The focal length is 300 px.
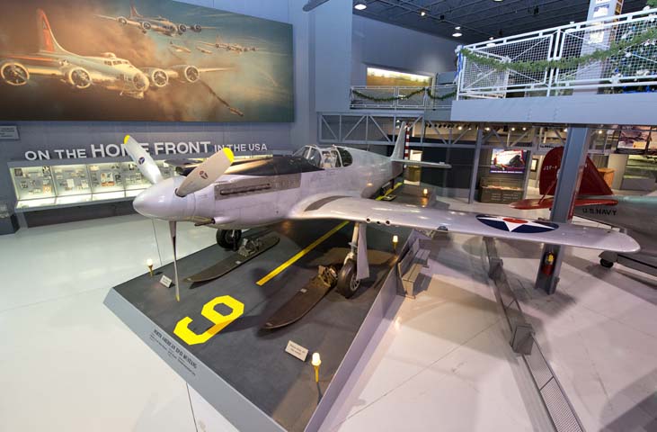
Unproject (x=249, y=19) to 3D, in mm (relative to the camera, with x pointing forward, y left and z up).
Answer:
(13164, 3459, 8589)

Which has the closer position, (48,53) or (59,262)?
(59,262)

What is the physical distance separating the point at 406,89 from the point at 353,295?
12.1 m

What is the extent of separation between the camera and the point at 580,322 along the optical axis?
20.1ft

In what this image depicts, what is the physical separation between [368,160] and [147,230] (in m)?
8.13

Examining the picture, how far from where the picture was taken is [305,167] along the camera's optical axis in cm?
690

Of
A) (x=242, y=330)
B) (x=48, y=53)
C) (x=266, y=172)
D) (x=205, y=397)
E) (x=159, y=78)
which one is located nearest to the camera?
(x=205, y=397)

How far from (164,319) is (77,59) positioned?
10.7 metres

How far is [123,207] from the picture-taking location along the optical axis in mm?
12516

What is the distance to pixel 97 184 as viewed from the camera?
1155 centimetres

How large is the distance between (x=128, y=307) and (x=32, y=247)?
6.50m

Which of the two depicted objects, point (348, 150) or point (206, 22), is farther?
point (206, 22)

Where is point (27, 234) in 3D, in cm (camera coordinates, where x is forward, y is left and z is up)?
(1031, 1032, -63)

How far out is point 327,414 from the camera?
4055 mm

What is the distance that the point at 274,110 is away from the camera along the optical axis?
14.7 m

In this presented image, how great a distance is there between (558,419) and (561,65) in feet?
18.8

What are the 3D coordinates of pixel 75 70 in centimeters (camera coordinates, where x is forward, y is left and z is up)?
(1052, 883, 508)

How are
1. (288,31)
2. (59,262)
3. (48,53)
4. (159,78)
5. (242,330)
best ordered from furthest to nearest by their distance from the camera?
1. (288,31)
2. (159,78)
3. (48,53)
4. (59,262)
5. (242,330)

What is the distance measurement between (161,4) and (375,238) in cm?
1202

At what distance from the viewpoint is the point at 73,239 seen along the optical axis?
391 inches

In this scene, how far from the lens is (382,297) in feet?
19.8

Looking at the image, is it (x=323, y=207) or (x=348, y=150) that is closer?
(x=323, y=207)

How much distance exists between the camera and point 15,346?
17.2 ft
